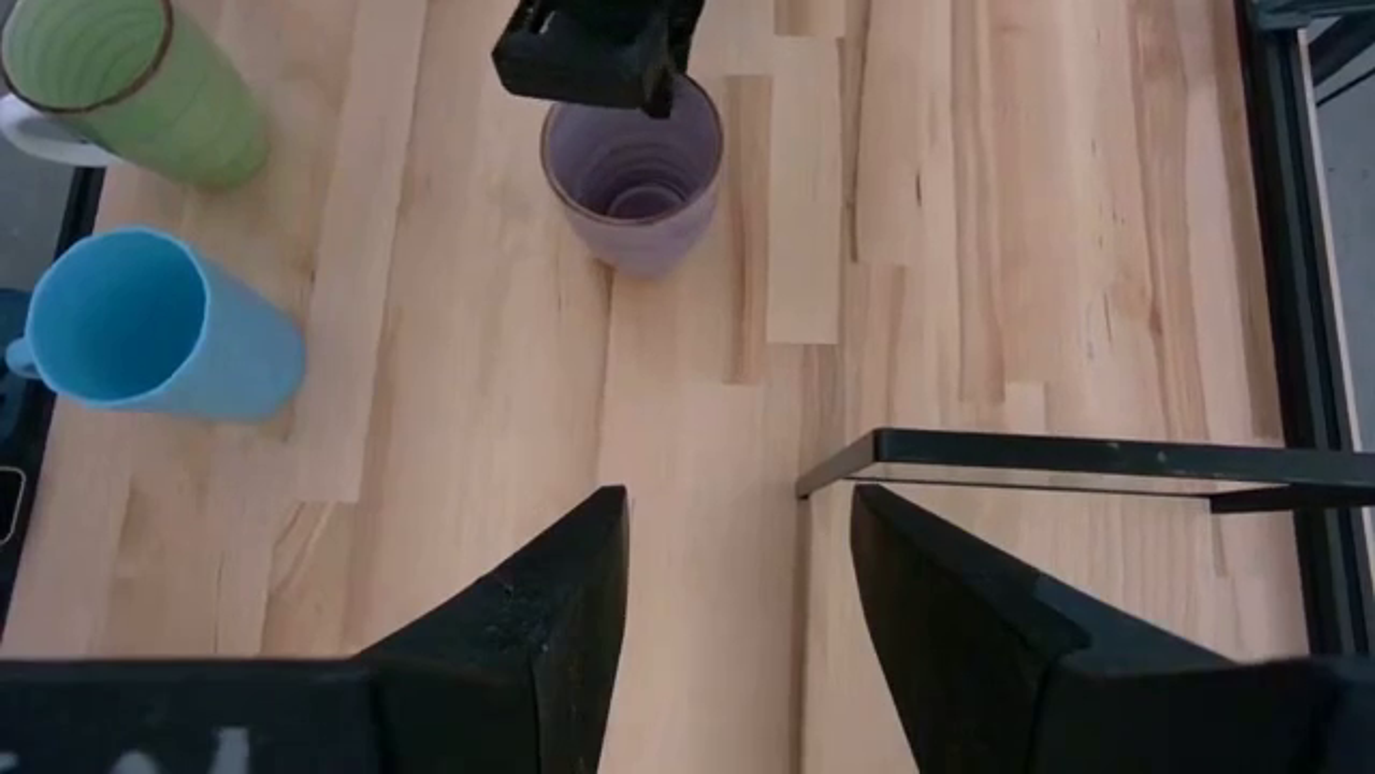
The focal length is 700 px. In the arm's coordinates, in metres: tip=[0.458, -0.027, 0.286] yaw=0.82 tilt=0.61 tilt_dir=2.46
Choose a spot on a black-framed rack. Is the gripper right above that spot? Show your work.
Black-framed rack: at (1075, 456)
Going straight down, the gripper lands at: (723, 548)
Gap right in the picture ≈ 0.107 m
Gap up in the picture ≈ 0.023 m
Picture right, in the arm's axes = (cos(yaw), sin(yaw)) = (cos(0.82), sin(0.82)) = (0.682, 0.731)
Picture up, in the arm's axes = (-sin(yaw), cos(yaw)) = (-0.731, 0.682)
Move = gap right × picture right + gap up × picture up = 0.107 × (0.682, 0.731) + 0.023 × (-0.731, 0.682) = (0.056, 0.094) m
Target = tip + move = (0.458, -0.027) + (0.056, 0.094) = (0.514, 0.067) m
Length of the move = √(0.056² + 0.094²) = 0.109 m
Lined up (within 0.02 m)? 0.109 ≥ 0.02, so no
